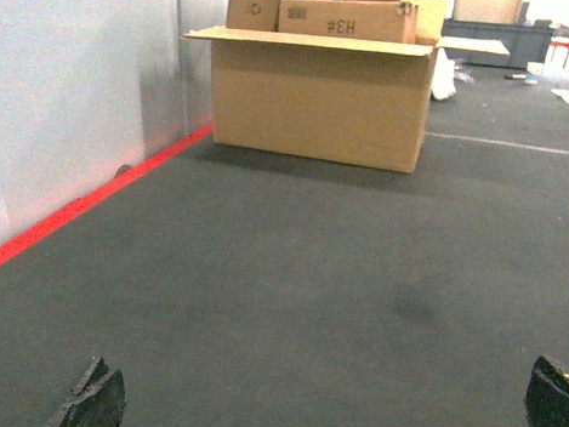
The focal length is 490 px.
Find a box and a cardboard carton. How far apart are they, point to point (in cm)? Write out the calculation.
Box: at (362, 20), depth ≈ 94.1 cm
Cardboard carton: at (254, 4), depth ≈ 101.5 cm
Offset across the image ≈ 22.5 cm
Depth offset = 101.5 - 94.1 = 7.4 cm
Straight-line distance = √(offset across the image² + depth offset²) = √(22.5² + 7.4²) = 23.7 cm
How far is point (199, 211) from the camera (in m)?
0.823
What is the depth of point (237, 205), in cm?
84.9
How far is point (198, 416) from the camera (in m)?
0.437
